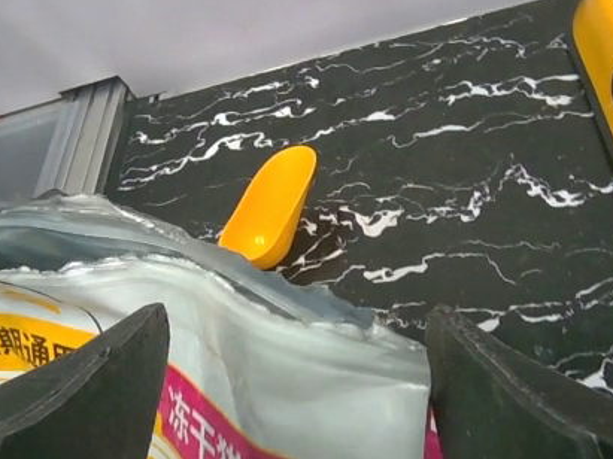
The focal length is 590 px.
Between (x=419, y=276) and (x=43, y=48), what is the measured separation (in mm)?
554

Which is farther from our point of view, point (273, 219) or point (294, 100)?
point (294, 100)

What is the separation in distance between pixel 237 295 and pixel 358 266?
13.35 inches

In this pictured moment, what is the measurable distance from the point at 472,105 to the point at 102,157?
42.6cm

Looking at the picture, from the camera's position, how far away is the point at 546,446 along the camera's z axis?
74mm

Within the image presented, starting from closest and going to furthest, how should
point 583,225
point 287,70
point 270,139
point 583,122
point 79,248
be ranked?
point 79,248 → point 583,225 → point 583,122 → point 270,139 → point 287,70

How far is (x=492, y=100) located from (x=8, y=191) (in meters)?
0.578

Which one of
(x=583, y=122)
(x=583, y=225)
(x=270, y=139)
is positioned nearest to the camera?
(x=583, y=225)

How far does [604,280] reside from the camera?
419 millimetres

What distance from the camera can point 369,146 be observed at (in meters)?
0.562

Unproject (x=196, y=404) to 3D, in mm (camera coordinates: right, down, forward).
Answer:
(-36, 57, 188)

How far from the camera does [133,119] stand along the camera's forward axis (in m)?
0.710

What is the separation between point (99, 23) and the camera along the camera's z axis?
69.0cm

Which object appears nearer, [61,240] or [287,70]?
[61,240]

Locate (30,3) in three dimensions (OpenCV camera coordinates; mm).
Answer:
(-318, -260, 669)

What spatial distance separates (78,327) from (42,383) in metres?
0.133

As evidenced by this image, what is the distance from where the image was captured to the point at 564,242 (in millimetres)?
445

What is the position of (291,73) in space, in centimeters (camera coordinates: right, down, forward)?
(-1.7, -17.5, 66.0)

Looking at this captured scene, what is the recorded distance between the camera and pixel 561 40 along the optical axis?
556 millimetres

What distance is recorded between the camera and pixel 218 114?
0.663 m

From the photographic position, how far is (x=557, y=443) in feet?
0.232

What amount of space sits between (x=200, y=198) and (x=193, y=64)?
22.4 cm

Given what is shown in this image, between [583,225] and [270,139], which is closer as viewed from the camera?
[583,225]
